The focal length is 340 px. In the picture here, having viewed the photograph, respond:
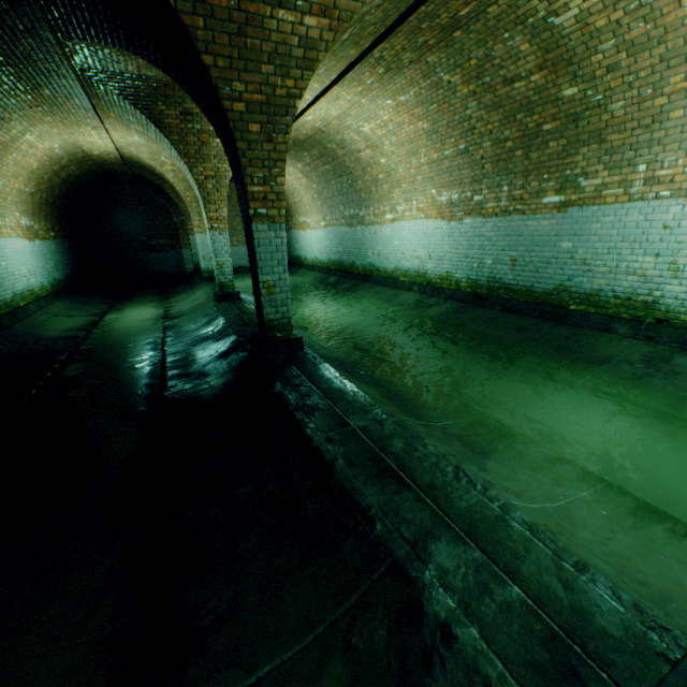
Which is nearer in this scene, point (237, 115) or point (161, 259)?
point (237, 115)

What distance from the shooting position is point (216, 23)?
3277 mm

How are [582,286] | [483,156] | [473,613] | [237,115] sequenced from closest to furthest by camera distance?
[473,613], [237,115], [582,286], [483,156]

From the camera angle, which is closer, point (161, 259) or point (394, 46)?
point (394, 46)

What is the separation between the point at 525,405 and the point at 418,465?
243cm

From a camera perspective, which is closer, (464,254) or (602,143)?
(602,143)

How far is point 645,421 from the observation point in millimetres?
3809

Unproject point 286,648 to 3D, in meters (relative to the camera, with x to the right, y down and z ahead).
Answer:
(-0.28, 1.51, 1.70)

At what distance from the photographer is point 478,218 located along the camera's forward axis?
7.29 m

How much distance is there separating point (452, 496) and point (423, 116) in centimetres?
756

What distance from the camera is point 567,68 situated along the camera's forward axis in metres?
4.76

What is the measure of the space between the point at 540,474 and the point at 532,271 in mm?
4721

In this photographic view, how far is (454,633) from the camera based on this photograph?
4.83 feet

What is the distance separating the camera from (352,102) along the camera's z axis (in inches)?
287

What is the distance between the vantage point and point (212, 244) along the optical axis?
8.78m

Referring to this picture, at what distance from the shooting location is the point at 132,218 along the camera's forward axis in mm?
16219

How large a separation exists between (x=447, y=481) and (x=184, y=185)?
1325cm

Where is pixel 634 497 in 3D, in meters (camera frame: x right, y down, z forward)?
(2.21, 1.17, 2.61)

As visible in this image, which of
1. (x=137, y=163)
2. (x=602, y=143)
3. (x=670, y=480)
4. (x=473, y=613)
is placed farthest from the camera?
(x=137, y=163)

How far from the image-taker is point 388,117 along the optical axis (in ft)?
25.3

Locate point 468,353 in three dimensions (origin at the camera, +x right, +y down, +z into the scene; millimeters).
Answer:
(2211, 180, 6074)

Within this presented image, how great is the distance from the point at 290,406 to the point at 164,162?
446 inches

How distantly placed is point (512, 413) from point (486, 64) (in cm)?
536
